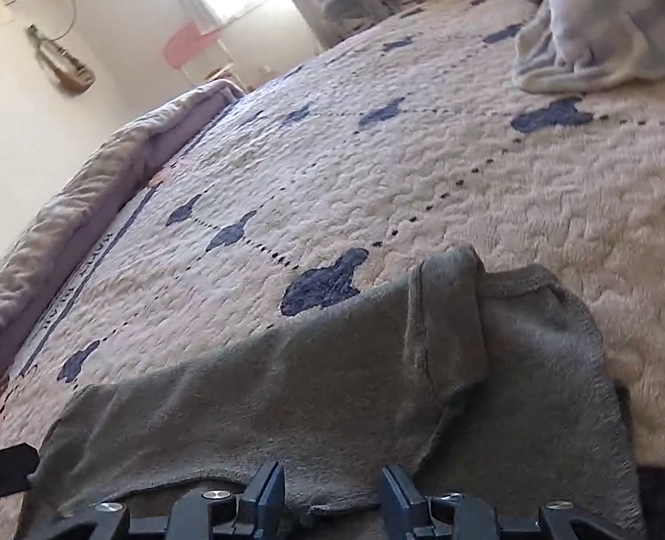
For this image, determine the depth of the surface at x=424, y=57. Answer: 61.8 cm
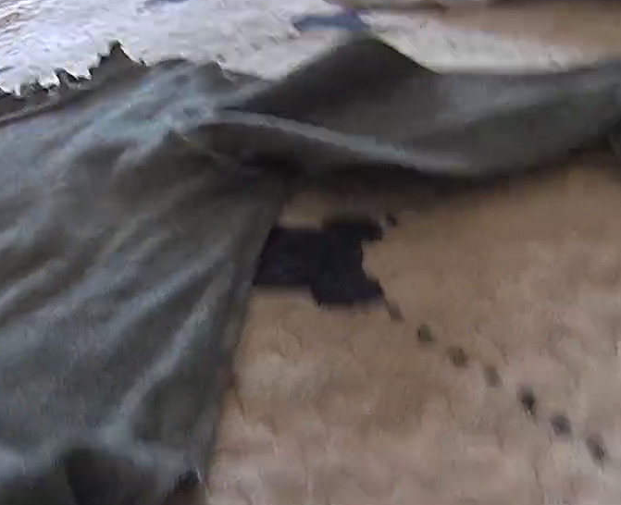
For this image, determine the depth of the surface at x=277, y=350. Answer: 23.4 cm
